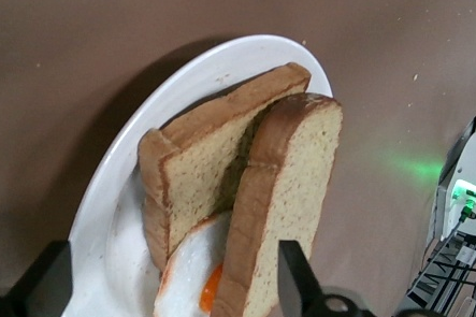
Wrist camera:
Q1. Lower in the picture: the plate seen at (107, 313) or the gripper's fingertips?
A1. The plate seen at (107, 313)

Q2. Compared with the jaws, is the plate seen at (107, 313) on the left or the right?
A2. Left

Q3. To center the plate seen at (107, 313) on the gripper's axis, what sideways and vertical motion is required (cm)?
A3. 3.7cm left; 5.1cm down

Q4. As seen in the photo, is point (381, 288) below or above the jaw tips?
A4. Below

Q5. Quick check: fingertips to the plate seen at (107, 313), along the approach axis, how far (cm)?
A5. 4.1cm

